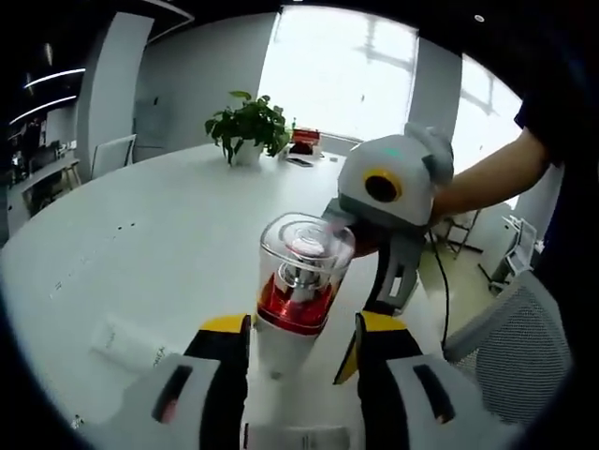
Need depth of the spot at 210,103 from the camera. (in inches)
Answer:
approx. 80.1 inches
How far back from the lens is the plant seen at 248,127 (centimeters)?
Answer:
approx. 70.1 centimeters
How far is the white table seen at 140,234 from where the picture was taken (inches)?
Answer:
approx. 11.4 inches
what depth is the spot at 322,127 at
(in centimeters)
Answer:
approx. 213.9 centimeters
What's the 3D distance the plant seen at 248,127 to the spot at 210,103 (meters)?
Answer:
approx. 2.055 meters
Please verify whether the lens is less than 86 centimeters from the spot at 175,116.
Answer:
no
